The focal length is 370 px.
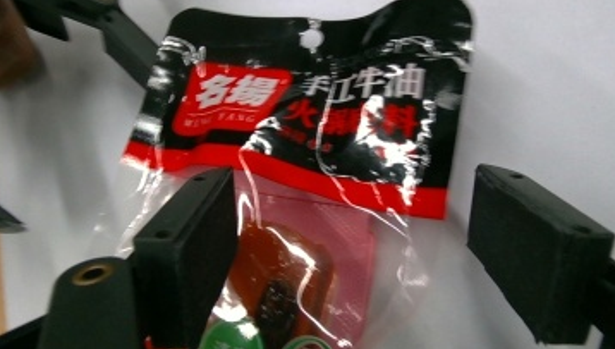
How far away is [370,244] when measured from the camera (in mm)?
117

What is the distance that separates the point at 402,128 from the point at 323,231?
0.131 ft

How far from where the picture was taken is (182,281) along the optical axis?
66mm

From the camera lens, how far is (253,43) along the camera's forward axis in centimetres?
14.2

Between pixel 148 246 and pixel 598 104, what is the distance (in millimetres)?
136

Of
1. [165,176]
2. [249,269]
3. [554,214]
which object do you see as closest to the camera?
[554,214]

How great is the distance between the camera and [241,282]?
104mm

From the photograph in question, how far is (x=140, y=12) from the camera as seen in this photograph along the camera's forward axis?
0.21 metres

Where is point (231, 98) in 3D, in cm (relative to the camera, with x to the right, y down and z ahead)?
(-2.7, -2.7, 13.5)

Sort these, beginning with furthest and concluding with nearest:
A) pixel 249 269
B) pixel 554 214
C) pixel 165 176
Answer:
1. pixel 165 176
2. pixel 249 269
3. pixel 554 214

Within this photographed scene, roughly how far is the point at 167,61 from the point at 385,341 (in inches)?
4.93

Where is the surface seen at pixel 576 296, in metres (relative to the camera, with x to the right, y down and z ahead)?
(0.049, 0.022, 0.066)

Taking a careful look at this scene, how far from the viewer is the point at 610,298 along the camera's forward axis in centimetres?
6.2

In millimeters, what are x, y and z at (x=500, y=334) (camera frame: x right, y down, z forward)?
(53, 43, 100)

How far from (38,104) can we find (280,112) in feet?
0.51

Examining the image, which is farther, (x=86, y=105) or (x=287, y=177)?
(x=86, y=105)

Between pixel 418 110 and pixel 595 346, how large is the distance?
0.228 ft

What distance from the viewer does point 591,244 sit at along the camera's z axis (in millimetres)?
62

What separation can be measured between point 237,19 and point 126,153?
6.7cm

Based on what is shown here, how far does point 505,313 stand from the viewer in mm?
102

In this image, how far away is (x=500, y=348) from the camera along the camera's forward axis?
99mm

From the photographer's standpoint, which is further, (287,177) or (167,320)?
(287,177)
